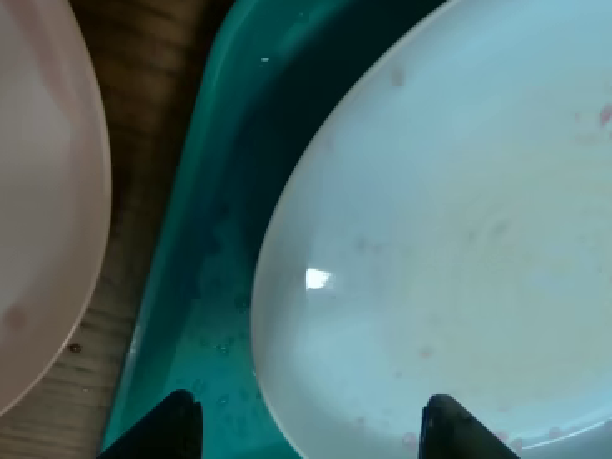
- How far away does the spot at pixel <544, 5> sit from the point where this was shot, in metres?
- 0.122 metres
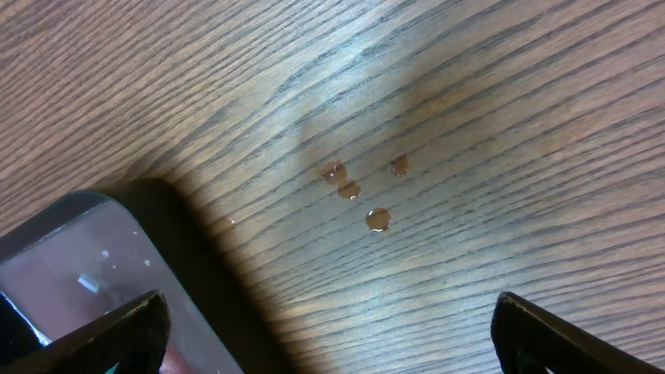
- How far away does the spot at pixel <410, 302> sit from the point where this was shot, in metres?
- 0.195 metres
